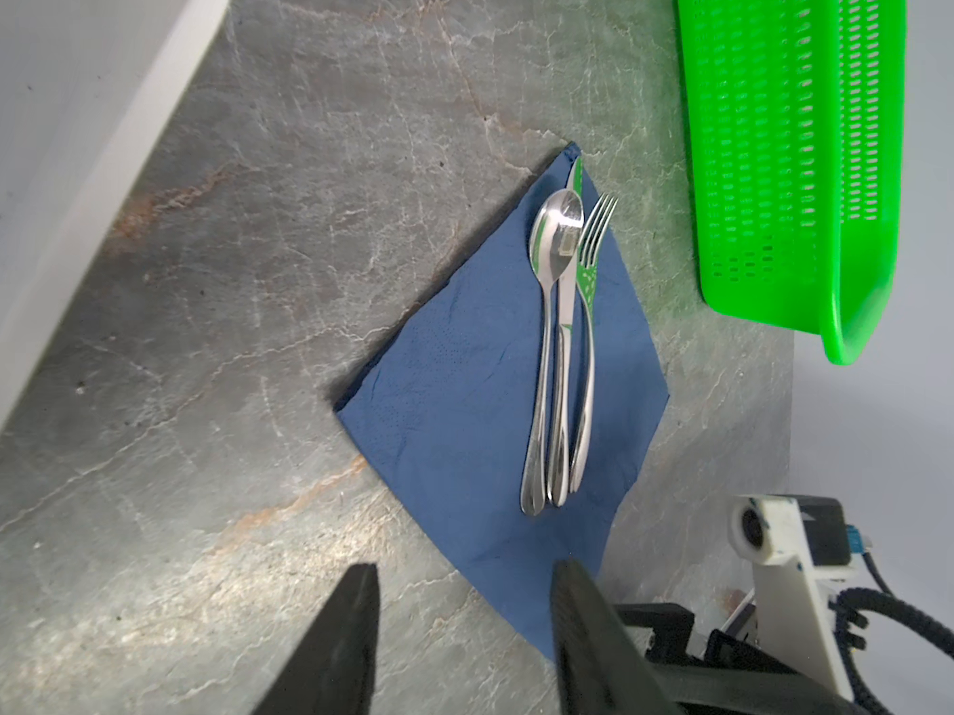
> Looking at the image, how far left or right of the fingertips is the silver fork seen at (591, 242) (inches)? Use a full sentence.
Relative to the jaws, the side-to-side position of the silver fork seen at (591, 242) is 3.3 inches to the right.
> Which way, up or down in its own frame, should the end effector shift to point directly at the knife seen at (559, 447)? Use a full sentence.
To aim directly at the knife seen at (559, 447), the end effector must shift, in its own frame, down.
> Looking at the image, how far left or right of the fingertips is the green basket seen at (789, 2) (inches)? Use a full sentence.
Relative to the jaws, the side-to-side position of the green basket seen at (789, 2) is 8.0 inches to the right.
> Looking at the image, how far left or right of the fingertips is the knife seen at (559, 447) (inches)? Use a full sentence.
Relative to the jaws, the side-to-side position of the knife seen at (559, 447) is 2.4 inches to the right.
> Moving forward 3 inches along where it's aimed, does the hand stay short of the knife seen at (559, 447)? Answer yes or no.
Yes.
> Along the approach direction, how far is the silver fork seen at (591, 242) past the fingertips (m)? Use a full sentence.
Along the tool axis, the silver fork seen at (591, 242) sits beyond the tool tip by 0.207 meters.
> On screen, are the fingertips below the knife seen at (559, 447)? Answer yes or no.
Yes.
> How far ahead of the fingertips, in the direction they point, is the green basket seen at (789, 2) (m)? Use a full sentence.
Depth-wise, along the approach, the green basket seen at (789, 2) lies in front of the fingers by 0.261 meters.
